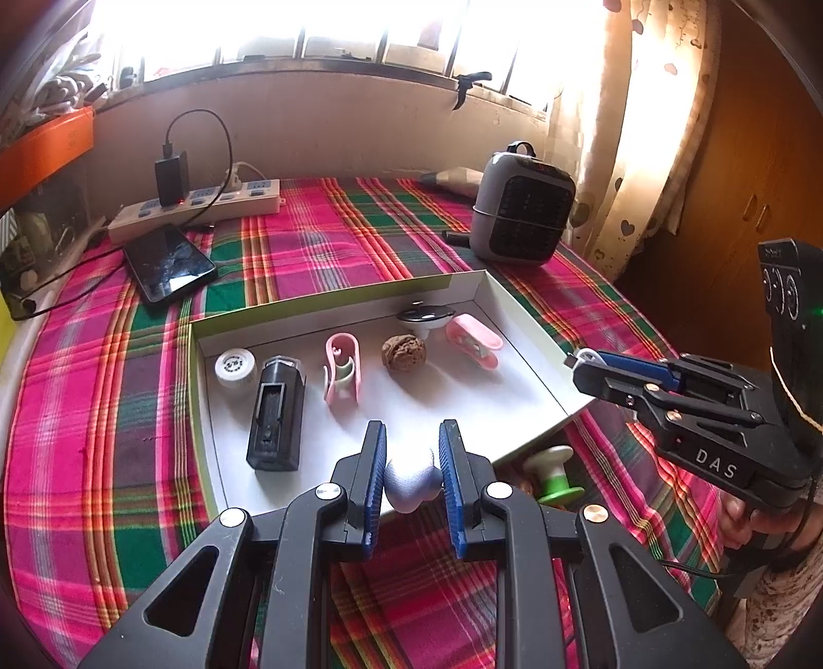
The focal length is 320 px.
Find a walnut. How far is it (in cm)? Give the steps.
Position in the image: (404, 351)
Edge pixels: (381, 352), (426, 352)
Size in pixels = 426 - 381 = 45 px
True size: about 2.9 cm
Depth = focal length * true size / size in pixels = 320 * 2.9 / 45 = 20.6 cm
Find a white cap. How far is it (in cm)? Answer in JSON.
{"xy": [235, 368], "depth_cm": 17.0}
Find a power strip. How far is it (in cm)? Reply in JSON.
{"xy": [258, 198], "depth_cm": 33.0}
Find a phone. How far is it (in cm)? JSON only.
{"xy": [170, 268], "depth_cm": 23.5}
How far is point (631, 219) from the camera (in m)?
0.714
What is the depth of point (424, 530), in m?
0.150
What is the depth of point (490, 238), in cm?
32.8
